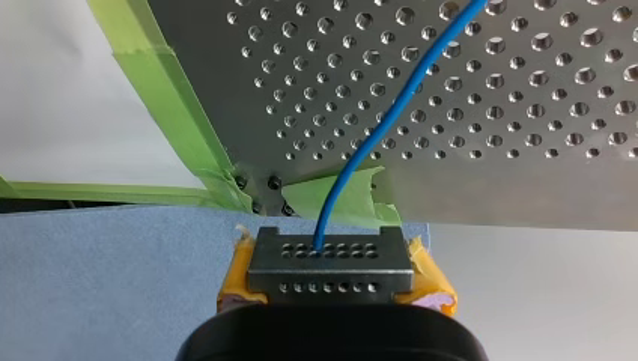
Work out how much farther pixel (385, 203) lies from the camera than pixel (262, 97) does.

0.049 meters.

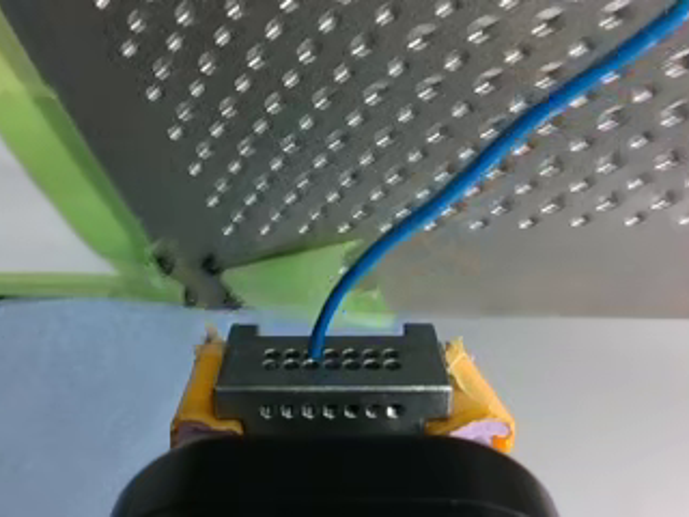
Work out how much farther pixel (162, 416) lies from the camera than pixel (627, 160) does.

0.234 meters.

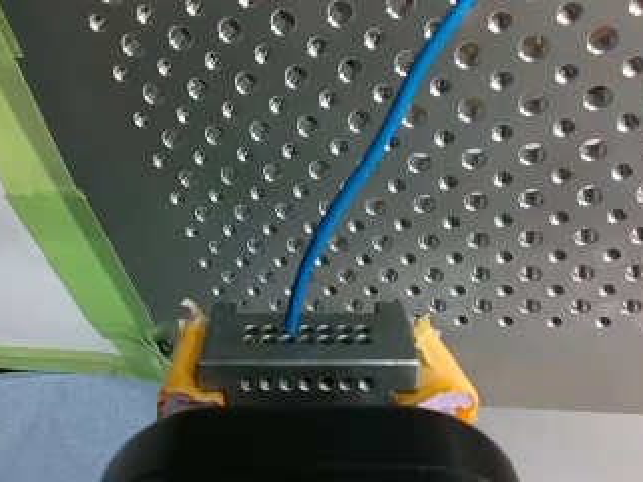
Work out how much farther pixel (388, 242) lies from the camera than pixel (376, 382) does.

0.149 meters.

